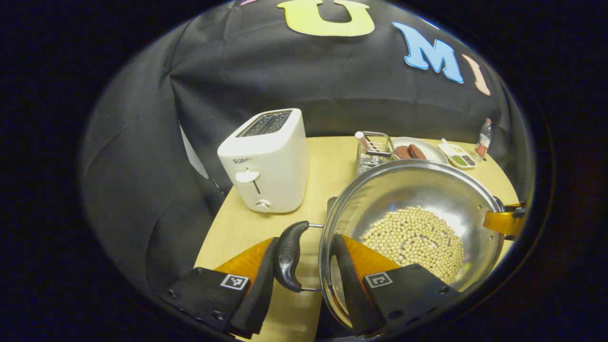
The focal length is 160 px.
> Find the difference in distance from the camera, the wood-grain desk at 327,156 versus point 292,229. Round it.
About 0.26 metres.
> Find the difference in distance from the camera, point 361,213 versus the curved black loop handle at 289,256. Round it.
About 0.09 metres.
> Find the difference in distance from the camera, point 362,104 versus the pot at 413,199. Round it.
About 0.18 metres.
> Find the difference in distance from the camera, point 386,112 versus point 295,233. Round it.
About 0.24 metres.
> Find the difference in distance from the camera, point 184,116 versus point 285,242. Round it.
About 0.36 metres.
